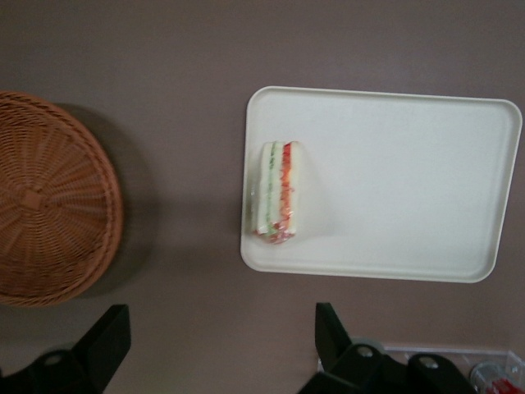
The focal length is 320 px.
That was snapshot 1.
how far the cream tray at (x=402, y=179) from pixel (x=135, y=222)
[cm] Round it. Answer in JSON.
{"value_cm": 40}
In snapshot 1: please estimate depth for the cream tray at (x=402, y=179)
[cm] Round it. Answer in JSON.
{"value_cm": 46}
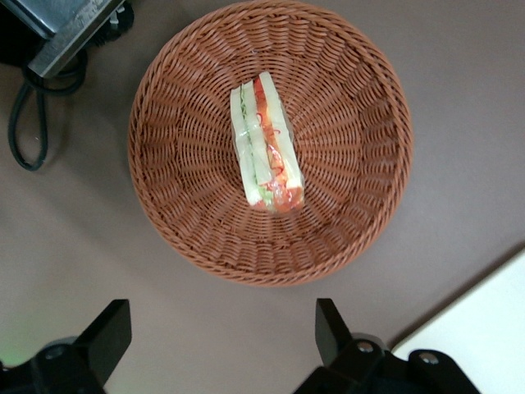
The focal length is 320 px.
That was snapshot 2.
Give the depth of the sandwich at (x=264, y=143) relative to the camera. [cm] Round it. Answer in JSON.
{"value_cm": 28}
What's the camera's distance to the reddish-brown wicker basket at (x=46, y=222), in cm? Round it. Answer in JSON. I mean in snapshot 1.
{"value_cm": 47}
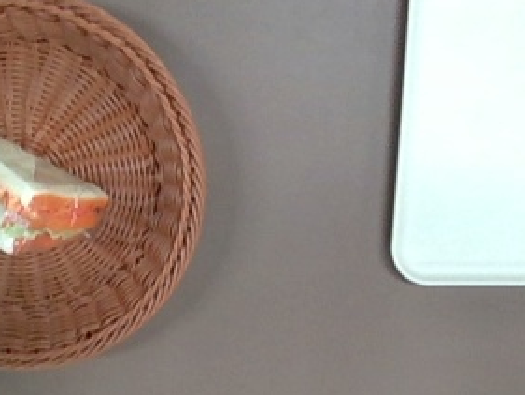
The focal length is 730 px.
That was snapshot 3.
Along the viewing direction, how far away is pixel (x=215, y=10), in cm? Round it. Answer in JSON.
{"value_cm": 58}
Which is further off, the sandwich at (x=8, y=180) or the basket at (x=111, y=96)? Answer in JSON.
{"value": "basket"}
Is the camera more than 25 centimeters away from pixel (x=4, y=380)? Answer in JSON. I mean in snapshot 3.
{"value": true}
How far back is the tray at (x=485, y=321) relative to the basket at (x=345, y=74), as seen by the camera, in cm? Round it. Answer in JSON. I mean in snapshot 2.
{"value_cm": 8}
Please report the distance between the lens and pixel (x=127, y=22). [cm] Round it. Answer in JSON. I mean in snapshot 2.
{"value_cm": 34}
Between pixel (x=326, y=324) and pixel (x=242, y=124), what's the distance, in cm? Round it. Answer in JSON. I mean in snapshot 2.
{"value_cm": 22}
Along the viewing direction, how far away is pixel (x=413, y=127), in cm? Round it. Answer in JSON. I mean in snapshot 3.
{"value_cm": 61}
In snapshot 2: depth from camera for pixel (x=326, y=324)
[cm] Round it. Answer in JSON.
{"value_cm": 13}
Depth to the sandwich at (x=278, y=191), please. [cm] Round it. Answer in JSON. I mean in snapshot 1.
{"value_cm": 43}
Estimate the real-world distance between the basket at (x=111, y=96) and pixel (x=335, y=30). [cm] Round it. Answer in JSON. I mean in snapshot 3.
{"value_cm": 19}
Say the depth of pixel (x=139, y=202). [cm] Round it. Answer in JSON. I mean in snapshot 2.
{"value_cm": 41}
